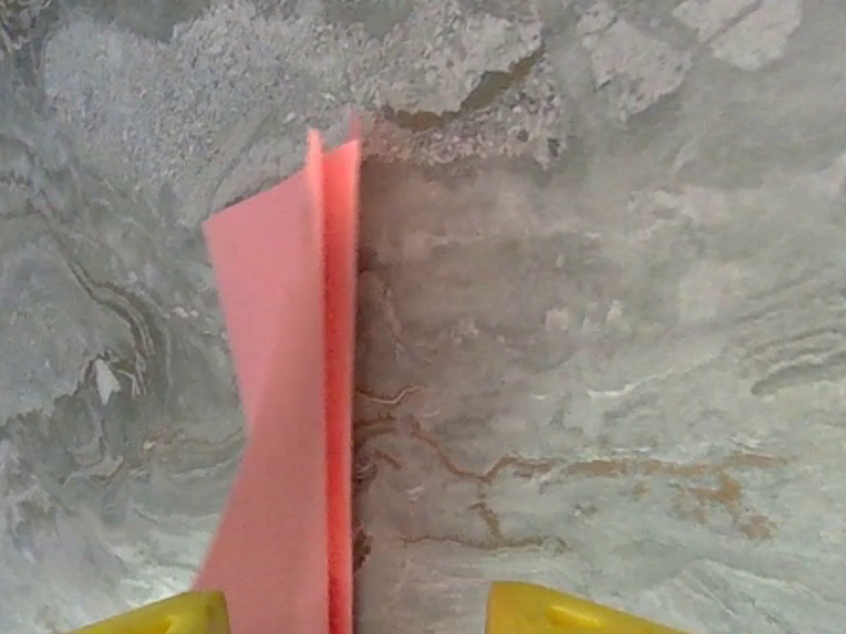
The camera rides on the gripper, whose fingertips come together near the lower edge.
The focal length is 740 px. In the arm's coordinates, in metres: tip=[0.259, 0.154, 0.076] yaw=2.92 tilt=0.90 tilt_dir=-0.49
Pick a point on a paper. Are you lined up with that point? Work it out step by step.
Paper: pixel (282, 246)
Spot straight below the gripper: (624, 484)
Error right in the image ≈ -0.094 m
Error up in the image ≈ 0.037 m
Image right, in the arm's axes = (cos(yaw), sin(yaw)) = (cos(2.92), sin(2.92)) = (-0.976, 0.220)
Image up, in the arm's axes = (-sin(yaw), cos(yaw)) = (-0.220, -0.976)
Move = error right × image right + error up × image up = -0.094 × (-0.976, 0.220) + 0.037 × (-0.220, -0.976) = (0.084, -0.057) m
Target = tip + move = (0.259, 0.154) + (0.084, -0.057) = (0.343, 0.097) m
Length of the move = √(0.084² + (-0.057)²) = 0.102 m
Lined up (within 0.02 m)? 0.102 ≥ 0.02, so no
